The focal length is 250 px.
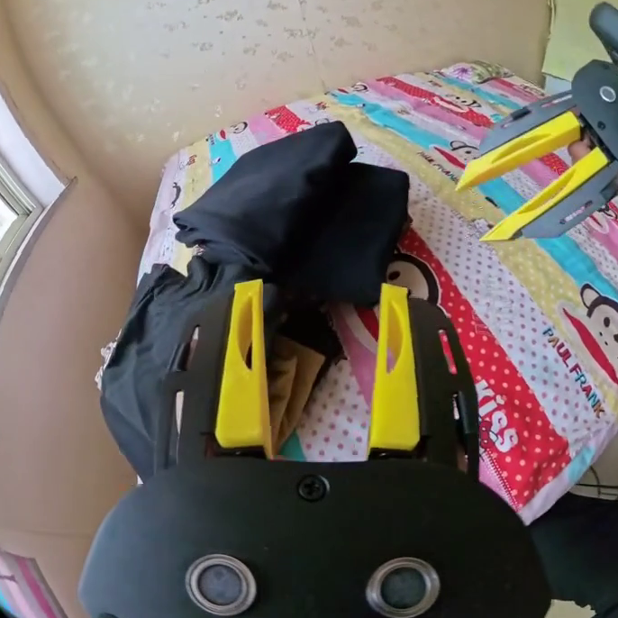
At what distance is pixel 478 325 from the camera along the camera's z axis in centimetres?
30.0

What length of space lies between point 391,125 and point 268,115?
594 millimetres

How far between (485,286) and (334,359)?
249mm

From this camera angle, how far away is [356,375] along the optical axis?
1.049ft

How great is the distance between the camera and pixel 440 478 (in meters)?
0.047

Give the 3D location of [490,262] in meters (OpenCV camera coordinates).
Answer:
(0.288, -0.070, 0.337)

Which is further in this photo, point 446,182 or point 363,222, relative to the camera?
point 446,182

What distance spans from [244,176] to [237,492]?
14.78 inches

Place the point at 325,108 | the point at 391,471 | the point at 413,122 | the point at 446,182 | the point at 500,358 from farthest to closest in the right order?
1. the point at 325,108
2. the point at 413,122
3. the point at 446,182
4. the point at 500,358
5. the point at 391,471

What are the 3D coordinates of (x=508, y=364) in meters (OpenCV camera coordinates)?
(0.256, 0.076, 0.264)

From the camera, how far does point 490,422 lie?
240 millimetres

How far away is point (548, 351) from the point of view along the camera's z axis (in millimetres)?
248

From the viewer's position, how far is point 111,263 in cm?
98.9

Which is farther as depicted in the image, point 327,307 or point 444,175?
point 444,175

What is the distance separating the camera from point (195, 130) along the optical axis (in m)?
0.990

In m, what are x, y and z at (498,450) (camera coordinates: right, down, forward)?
(0.217, 0.171, 0.221)

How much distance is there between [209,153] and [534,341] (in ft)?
3.882

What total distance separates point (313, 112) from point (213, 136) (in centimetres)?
50.6

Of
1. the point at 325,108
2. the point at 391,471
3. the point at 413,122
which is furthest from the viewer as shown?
the point at 325,108

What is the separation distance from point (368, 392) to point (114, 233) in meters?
1.393

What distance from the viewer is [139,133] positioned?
2.984ft

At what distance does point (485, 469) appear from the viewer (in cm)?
21.5

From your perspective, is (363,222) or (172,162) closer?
(363,222)
